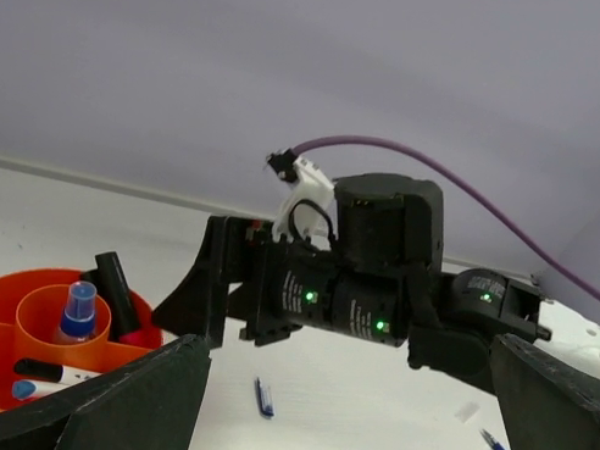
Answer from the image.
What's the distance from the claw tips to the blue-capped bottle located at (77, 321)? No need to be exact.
roughly 0.29 m
